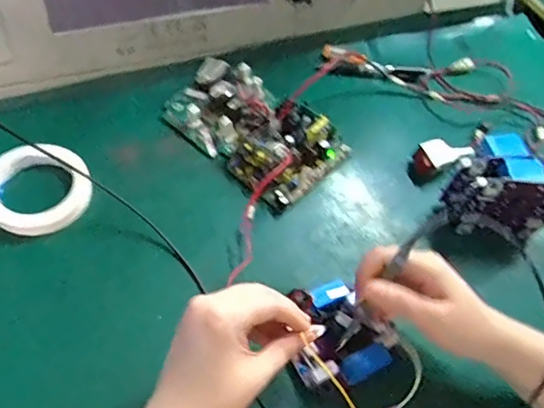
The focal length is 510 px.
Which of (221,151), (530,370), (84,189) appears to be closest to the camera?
(530,370)

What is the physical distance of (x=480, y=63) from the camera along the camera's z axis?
0.696 meters

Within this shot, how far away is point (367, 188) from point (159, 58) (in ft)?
0.952

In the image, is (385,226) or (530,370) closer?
(530,370)

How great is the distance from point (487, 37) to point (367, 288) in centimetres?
56.6

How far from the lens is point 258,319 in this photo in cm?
34.4

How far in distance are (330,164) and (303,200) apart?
57mm

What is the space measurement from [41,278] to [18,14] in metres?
0.274

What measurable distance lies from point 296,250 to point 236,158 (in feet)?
0.412

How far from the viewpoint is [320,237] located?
1.744 feet

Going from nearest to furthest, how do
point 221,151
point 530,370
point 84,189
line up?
point 530,370
point 84,189
point 221,151

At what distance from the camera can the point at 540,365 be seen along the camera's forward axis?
396 millimetres

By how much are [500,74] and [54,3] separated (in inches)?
21.82

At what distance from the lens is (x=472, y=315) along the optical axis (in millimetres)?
387

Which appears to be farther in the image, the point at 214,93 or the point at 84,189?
the point at 214,93

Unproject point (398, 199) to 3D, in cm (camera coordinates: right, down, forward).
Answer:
(13.8, -0.4, 57.4)

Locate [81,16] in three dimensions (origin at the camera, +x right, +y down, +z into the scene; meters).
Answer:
(-0.205, -0.200, 0.544)

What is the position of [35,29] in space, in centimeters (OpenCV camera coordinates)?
(-25.3, -18.4, 53.7)

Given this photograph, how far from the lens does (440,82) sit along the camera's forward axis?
26.91 inches

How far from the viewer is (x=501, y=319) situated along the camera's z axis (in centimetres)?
41.1

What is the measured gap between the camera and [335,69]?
0.655m

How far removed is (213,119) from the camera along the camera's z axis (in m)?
0.594
